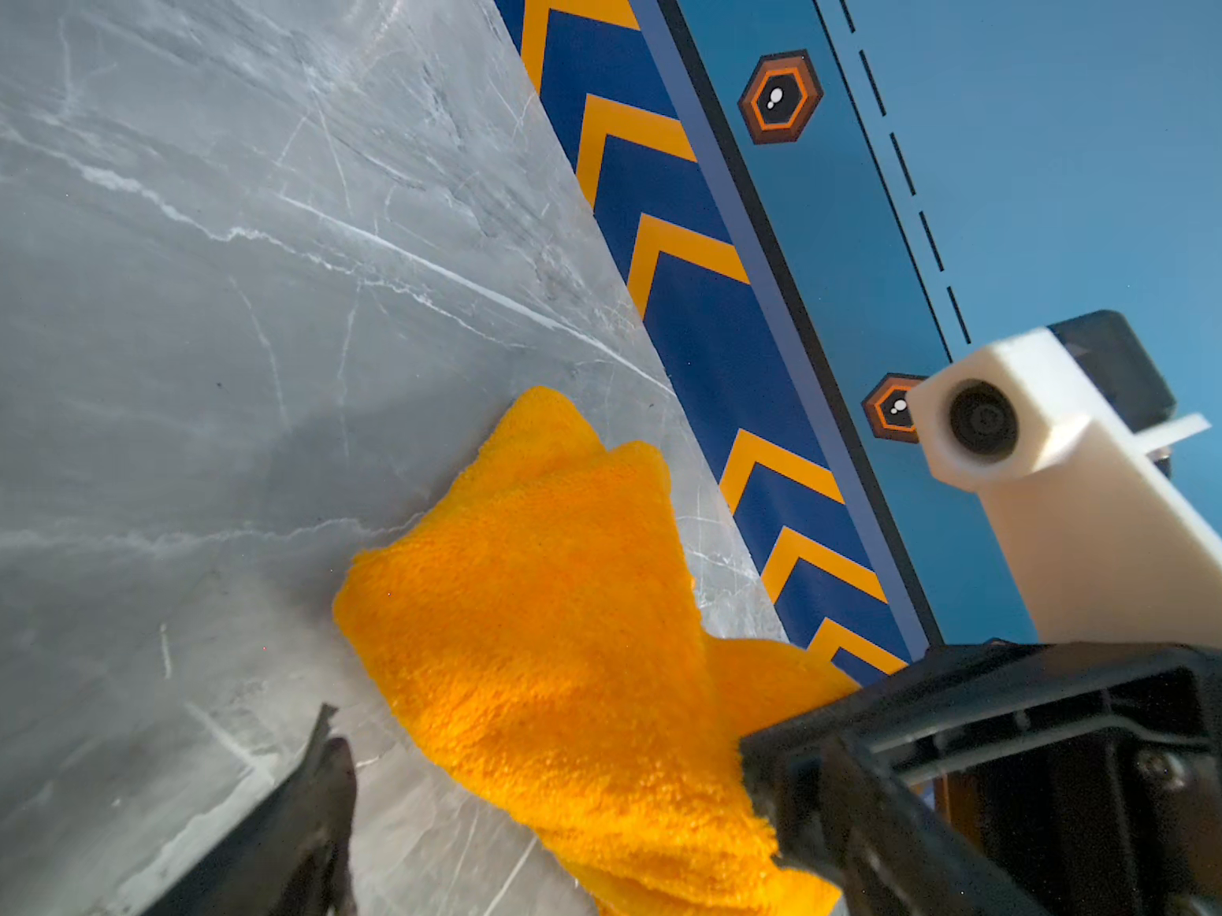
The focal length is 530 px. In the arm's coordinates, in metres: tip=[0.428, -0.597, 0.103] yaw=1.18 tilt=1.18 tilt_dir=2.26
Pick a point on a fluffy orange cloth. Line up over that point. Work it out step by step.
Fluffy orange cloth: pixel (547, 667)
Where the gripper would land: (427, 763)
Gap right in the image ≈ 0.018 m
Gap up in the image ≈ 0.020 m
Image right, in the arm's axes = (cos(yaw), sin(yaw)) = (cos(1.18), sin(1.18)) = (0.381, 0.925)
Image up, in the arm's axes = (-sin(yaw), cos(yaw)) = (-0.925, 0.381)
Move = gap right * image right + gap up * image up = 0.018 * (0.381, 0.925) + 0.020 * (-0.925, 0.381) = (-0.012, 0.024) m
New position = tip + move = (0.428, -0.597) + (-0.012, 0.024) = (0.416, -0.573) m
Length of the move = sqrt((-0.012)^2 + 0.024^2) = 0.027 m
Already lined up (within 0.02 m)? 0.027 >= 0.02, so no
